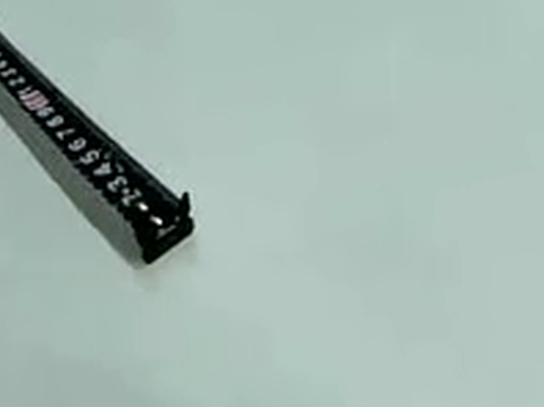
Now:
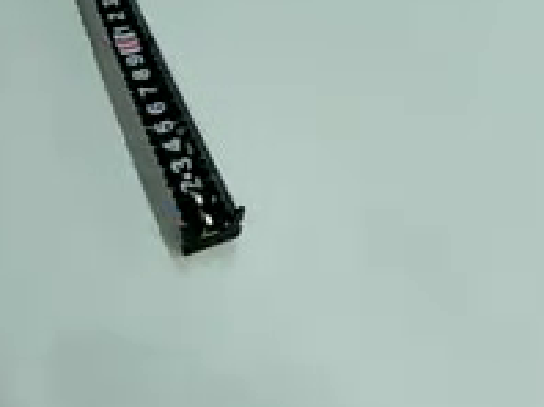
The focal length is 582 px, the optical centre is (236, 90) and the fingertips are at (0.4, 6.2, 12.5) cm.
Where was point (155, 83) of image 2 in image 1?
[70, 125]
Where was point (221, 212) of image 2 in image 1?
[168, 210]
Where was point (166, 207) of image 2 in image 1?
[113, 223]
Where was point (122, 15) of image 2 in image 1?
[22, 79]
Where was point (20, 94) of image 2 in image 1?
out of view
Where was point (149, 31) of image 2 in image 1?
[52, 84]
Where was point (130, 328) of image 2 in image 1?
[110, 346]
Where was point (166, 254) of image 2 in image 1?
[124, 266]
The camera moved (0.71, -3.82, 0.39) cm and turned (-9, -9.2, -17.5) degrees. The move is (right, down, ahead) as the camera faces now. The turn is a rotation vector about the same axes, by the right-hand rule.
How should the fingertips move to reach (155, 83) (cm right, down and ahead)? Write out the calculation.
In image 1: (70, 125)
Lens distortion: small
Corrected for the turn = (70, 125) rotated by (9, 9.2, 17.5) degrees = (176, -2)
Parallax in y = -2 - 83 = -85 px
Pixels from centre = -2 - 90 = -92 px
Depth = (focal length × move down - pixels from centre × move ahead) / parallax = (582 × (-3.82) - (-92) × 0.39) / (-85) = (-2223.24 - (-35.88)) / (-85) = -2187.36 / (-85) = 25.7 cm
Right of the camera = (x - centre x) × depth / focal length = (155 - 236) × 25.7 / 582 = -3.6 cm
Down from the camera = (y - centre y) × depth / focal length = (83 - 90) × 25.7 / 582 = -0.3 cm
From the fingertips = (right, down, depth) - fingertips = (-3.6, -0.3, 25.7) - (0.4, 6.2, 12.5) = (-4.0, -6.5, 13.2) cm
Between the fingers? no
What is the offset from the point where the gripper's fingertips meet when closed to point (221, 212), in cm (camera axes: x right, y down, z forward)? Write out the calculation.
In image 1: (168, 210)
Lens distortion: small
Corrected for the turn = (168, 210) rotated by (9, 9.2, 17.5) degrees = (243, 106)
Parallax in y = 106 - 212 = -106 px
Pixels from centre = 106 - 90 = 16 px
Depth = (focal length × move down - pixels from centre × move ahead) / parallax = (582 × (-3.82) - 16 × 0.39) / (-106) = (-2223.24 - 6.24) / (-106) = -2229.48 / (-106) = 21.0 cm
Right of the camera = (x - centre x) × depth / focal length = (221 - 236) × 21.0 / 582 = -0.5 cm
Down from the camera = (y - centre y) × depth / focal length = (212 - 90) × 21.0 / 582 = 4.4 cm
From the fingertips = (right, down, depth) - fingertips = (-0.5, 4.4, 21.0) - (0.4, 6.2, 12.5) = (-0.9, -1.8, 8.5) cm
Between the fingers? no
